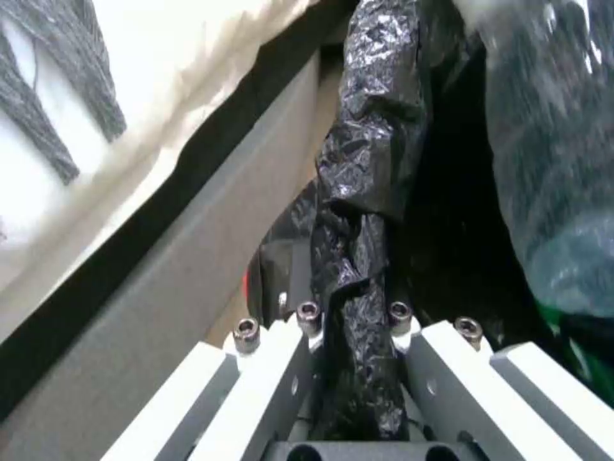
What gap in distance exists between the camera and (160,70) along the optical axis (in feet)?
1.118

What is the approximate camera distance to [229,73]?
0.504 m

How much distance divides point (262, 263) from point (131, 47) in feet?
0.872

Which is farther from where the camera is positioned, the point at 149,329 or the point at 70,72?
the point at 149,329

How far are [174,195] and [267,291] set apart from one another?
1.258 feet

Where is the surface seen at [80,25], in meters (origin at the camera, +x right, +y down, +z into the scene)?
(-0.192, -0.132, 0.262)

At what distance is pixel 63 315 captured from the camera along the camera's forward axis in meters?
0.334

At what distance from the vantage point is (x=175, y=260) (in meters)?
0.465

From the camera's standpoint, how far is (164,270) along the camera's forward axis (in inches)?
17.75

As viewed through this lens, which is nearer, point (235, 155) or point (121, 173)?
point (121, 173)

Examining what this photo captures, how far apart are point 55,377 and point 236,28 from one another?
40.7 centimetres

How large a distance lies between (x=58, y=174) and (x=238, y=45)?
0.316 meters

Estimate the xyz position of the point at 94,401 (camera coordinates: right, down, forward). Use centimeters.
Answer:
(-26.6, 15.5, 38.5)

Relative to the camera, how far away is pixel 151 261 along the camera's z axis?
430mm

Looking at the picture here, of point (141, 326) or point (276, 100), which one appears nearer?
point (141, 326)

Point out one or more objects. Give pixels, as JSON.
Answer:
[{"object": "black bag", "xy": [371, 159]}]

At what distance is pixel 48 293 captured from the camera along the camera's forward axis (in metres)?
0.285

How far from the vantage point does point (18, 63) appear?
0.761 ft
